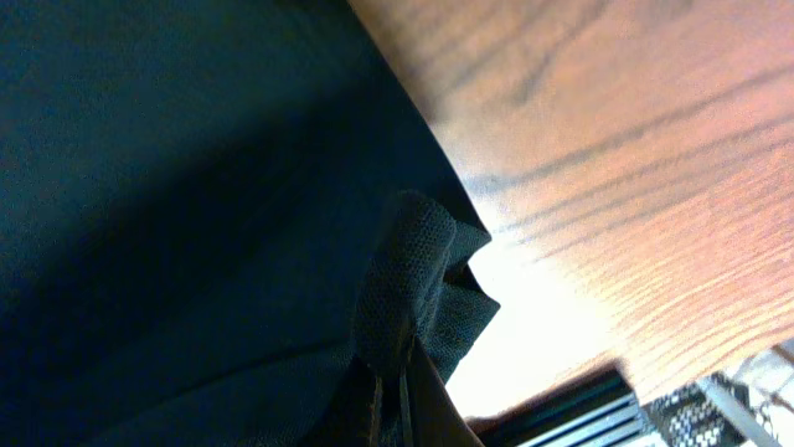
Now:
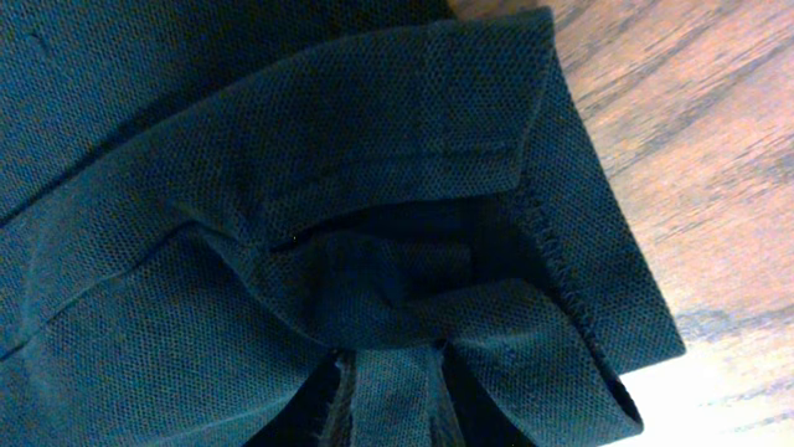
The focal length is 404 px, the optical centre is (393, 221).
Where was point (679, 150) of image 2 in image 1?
[466, 88]
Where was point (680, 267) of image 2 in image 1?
[472, 153]
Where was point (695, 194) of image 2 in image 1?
[476, 112]
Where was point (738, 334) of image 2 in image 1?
[505, 191]
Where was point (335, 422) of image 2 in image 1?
on the gripper
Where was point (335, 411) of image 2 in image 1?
on the gripper
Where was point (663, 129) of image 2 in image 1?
[457, 77]
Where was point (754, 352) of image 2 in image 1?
[514, 201]
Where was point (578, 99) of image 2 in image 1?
[415, 59]
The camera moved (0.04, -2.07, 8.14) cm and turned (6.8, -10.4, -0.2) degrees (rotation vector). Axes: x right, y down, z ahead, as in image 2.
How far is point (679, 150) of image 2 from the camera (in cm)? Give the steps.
In image 1: (466, 88)
Lens distortion: small
Without the rotation = (466, 88) rotated by (-6.8, 10.4, 0.2) degrees = (542, 135)
Parallax in x = 542 - 679 = -137 px
Pixels from centre = 542 - 393 = 149 px
Depth = (focal length × move right - pixels from centre × move ahead) / parallax = (404 × 0.04 - 149 × 8.14) / (-137) = (16.16 - 1212.86) / (-137) = -1196.7 / (-137) = 8.7 cm
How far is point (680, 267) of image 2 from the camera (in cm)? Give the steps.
In image 1: (472, 153)
Lens distortion: small
Without the rotation = (472, 153) rotated by (-6.8, 10.4, 0.2) degrees = (550, 200)
Parallax in x = 550 - 680 = -130 px
Pixels from centre = 550 - 393 = 157 px
Depth = (focal length × move right - pixels from centre × move ahead) / parallax = (404 × 0.04 - 157 × 8.14) / (-130) = (16.16 - 1277.98) / (-130) = -1261.82 / (-130) = 9.7 cm
